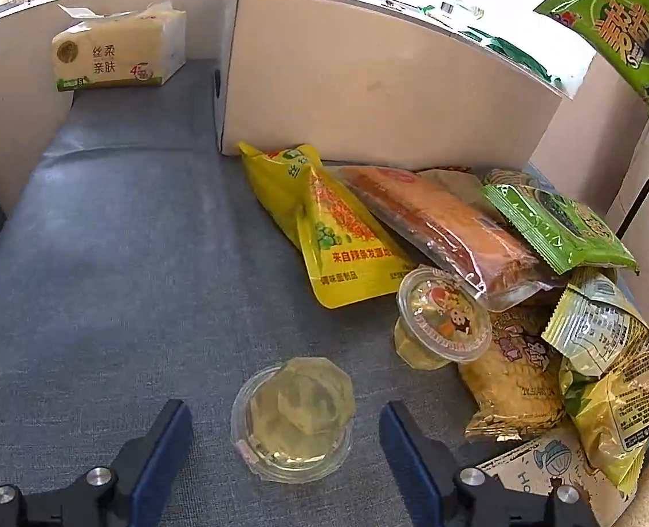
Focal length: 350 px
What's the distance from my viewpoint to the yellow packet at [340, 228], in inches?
Around 6.4 in.
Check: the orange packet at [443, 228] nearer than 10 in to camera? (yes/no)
yes
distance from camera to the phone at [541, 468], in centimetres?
I'd estimate 12.2 cm.
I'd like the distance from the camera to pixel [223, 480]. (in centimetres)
That's 10.2 cm.
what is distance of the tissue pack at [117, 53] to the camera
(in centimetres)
It's 26.7 cm away.
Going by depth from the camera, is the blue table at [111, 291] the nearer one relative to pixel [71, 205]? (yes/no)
yes
